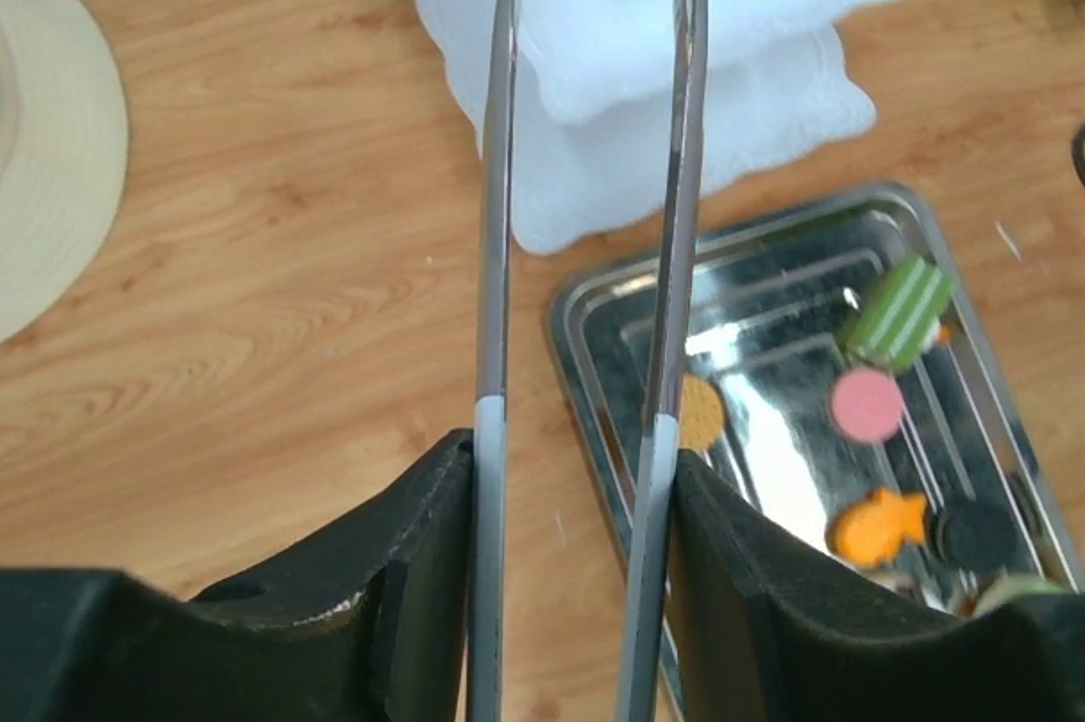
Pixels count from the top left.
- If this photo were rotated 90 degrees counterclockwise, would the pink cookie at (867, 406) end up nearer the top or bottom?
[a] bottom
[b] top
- [b] top
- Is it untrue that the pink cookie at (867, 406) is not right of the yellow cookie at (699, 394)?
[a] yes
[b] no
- [a] yes
